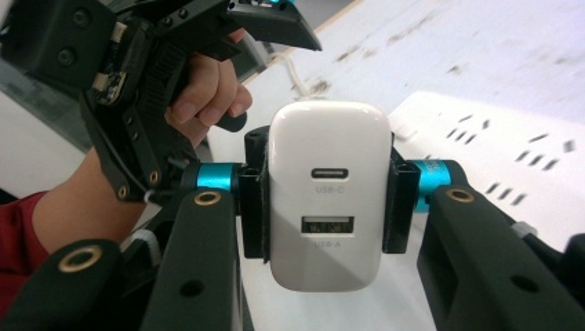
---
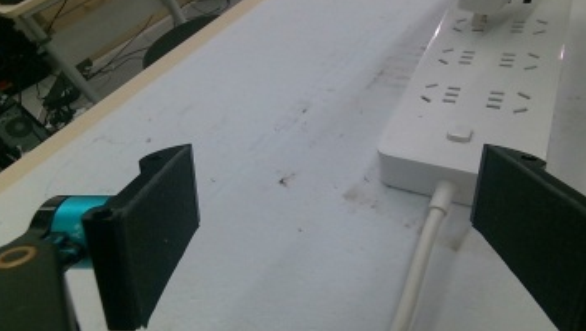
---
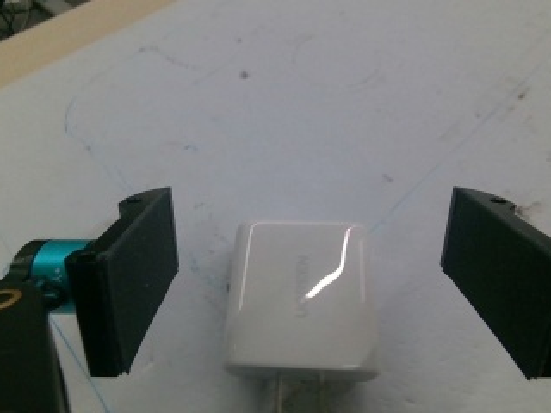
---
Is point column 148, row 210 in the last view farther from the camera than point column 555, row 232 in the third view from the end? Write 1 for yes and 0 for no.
0
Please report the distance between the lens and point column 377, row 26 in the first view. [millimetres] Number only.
426
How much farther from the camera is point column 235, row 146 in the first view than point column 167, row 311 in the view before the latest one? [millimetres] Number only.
188
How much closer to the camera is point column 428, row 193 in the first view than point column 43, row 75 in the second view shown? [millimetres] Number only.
2198
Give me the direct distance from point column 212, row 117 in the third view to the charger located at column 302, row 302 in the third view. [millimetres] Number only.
117
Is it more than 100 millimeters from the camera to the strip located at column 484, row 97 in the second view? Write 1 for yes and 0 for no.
1
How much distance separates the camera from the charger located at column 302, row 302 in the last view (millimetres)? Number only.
116
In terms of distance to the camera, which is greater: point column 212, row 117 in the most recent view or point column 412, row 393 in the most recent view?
point column 212, row 117 in the most recent view
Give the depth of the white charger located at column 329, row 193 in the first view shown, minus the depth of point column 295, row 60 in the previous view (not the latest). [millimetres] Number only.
-275
